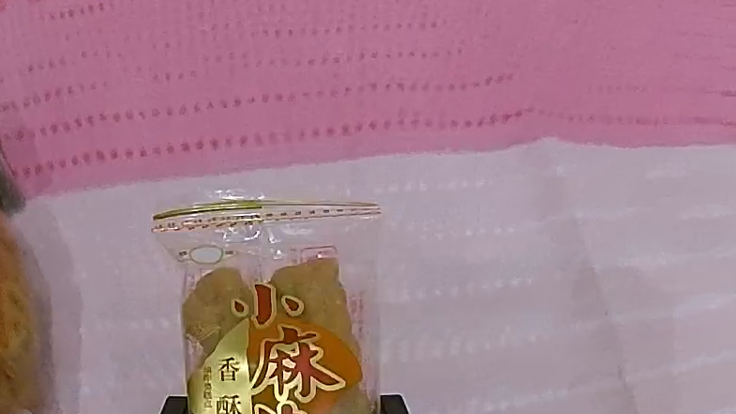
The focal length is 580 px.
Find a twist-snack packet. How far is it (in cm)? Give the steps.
Position in the image: (277, 282)
Edges: (190, 409), (377, 402)
Span in pixels = sqrt((377 - 190)^2 + (409 - 402)^2) = 187 px
Real span: about 3.5 cm
Depth = focal length * real span / span in pixels = 580 * 3.5 / 187 = 10.9 cm
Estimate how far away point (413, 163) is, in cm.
20.5
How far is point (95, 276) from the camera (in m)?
0.188
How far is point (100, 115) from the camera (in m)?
0.221
